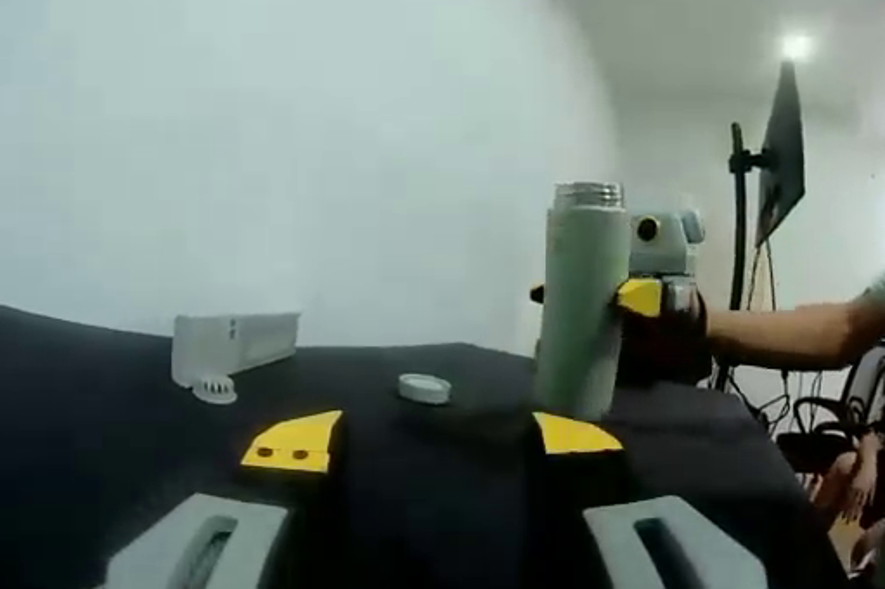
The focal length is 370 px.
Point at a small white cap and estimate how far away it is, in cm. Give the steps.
Location: (421, 388)
Endpoints: (399, 385), (449, 393)
Apparent size = √((449 - 399)² + (393 - 385)²) = 51 px
Actual size ≈ 5.7 cm
Distance from the camera = focal length · actual size / apparent size = 370 · 5.7 / 51 = 41.4 cm
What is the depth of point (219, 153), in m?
0.427
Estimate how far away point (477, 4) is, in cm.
89.0
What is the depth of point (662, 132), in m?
2.146
